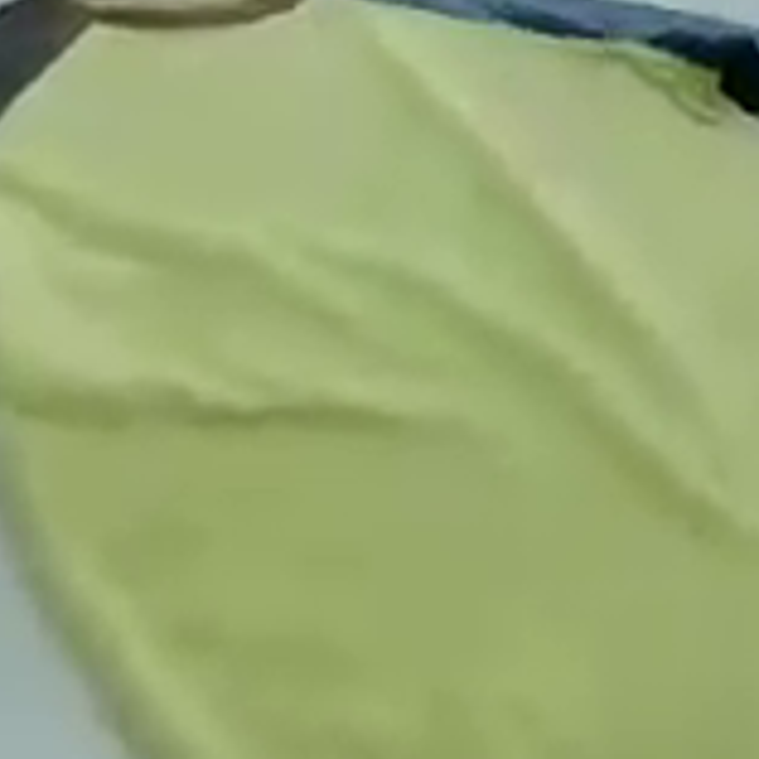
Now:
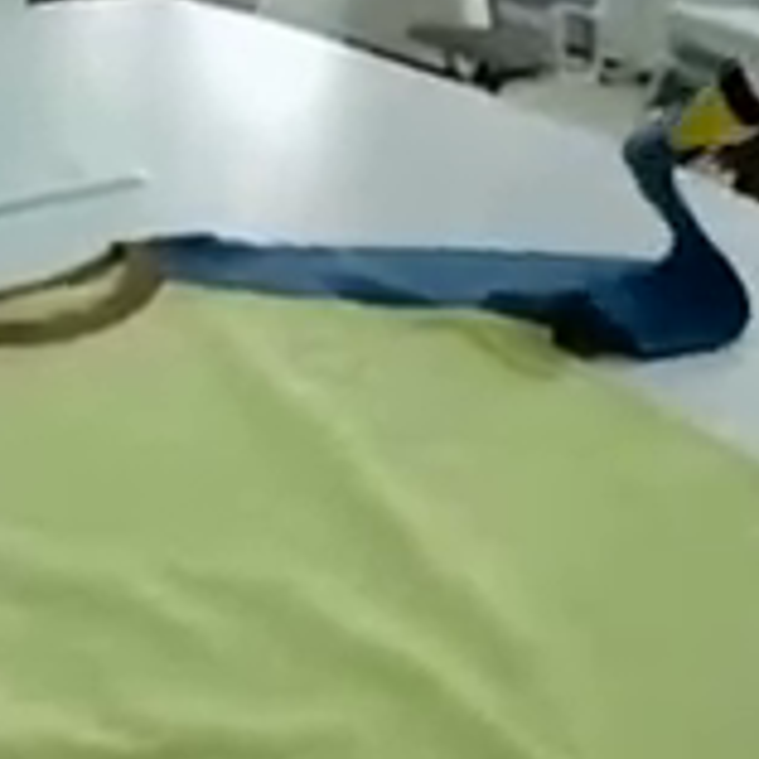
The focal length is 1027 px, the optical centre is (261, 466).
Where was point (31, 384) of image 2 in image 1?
[167, 64]
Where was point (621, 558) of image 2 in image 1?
out of view
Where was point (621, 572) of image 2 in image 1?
out of view
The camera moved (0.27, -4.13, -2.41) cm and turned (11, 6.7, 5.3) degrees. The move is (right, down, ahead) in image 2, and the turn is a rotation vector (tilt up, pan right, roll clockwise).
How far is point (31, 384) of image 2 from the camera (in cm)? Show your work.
Same point in image 1: (167, 64)
Lens distortion: too large to triangulate
Depth by eye ≈ 41.3 cm
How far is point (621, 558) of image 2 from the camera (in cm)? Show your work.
Same point in image 1: out of view, so can't triangulate
Depth by eye ≈ 34.9 cm
